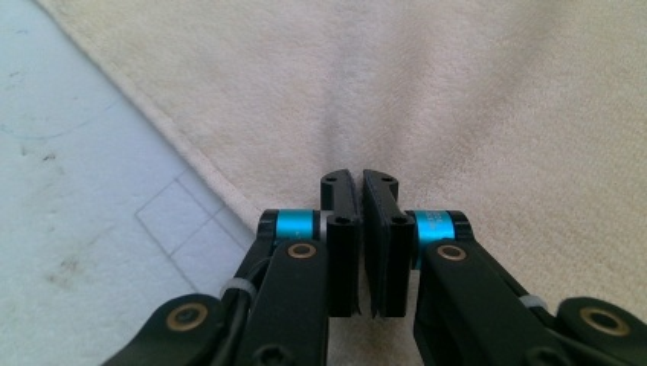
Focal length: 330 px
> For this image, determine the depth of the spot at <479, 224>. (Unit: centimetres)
~9.5 cm
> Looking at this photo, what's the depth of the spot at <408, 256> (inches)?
~3.0 in
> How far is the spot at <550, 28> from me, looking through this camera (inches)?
~5.5 in
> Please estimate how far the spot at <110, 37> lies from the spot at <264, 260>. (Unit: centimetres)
~17.2 cm
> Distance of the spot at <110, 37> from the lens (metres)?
~0.175 m
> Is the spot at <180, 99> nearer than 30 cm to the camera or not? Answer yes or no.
yes
